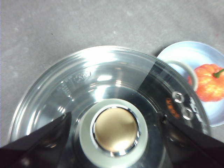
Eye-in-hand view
The left/right displacement of the knob located at <115, 131> relative to the tool tip is 0.001 metres to the right.
In image space, the end effector points at the knob located at <115, 131> after moving down.
From the viewpoint of this photo, the knob located at <115, 131> is 0.139 metres away.
